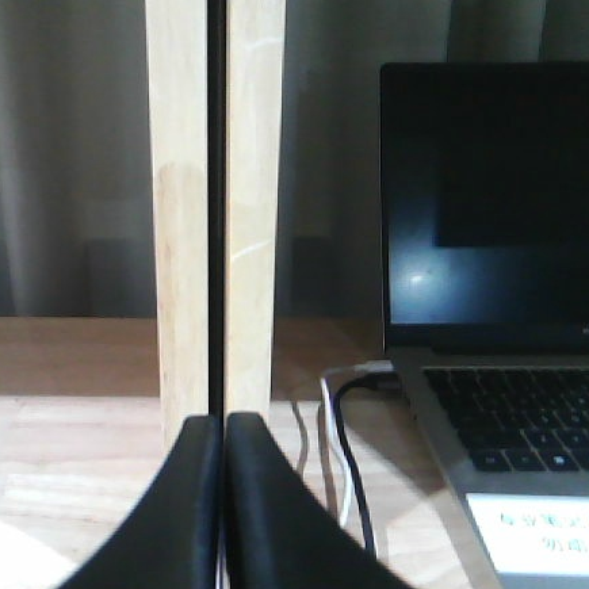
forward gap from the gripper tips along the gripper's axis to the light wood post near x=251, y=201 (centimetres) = 8
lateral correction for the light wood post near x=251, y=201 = right
